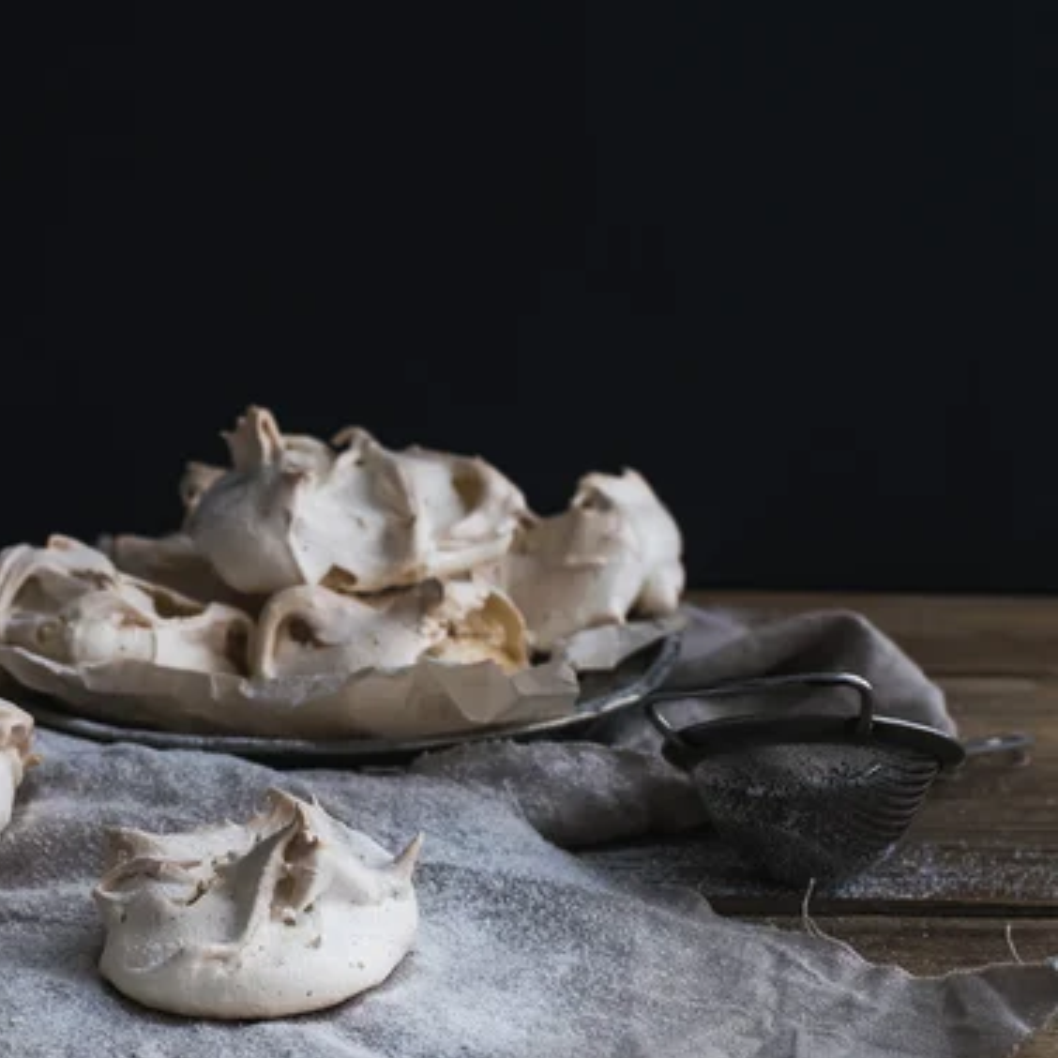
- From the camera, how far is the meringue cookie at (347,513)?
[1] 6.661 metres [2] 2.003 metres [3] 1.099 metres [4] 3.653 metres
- 3
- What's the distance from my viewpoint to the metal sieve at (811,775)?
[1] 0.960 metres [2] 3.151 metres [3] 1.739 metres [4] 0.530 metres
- 1
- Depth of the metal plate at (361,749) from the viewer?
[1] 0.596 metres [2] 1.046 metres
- 2
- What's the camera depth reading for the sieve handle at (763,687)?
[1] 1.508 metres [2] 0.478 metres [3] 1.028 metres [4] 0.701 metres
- 3
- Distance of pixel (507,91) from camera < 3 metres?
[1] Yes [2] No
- 1
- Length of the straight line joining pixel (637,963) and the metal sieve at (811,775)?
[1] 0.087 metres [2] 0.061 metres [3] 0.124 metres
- 1
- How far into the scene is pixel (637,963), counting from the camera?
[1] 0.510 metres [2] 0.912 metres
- 2
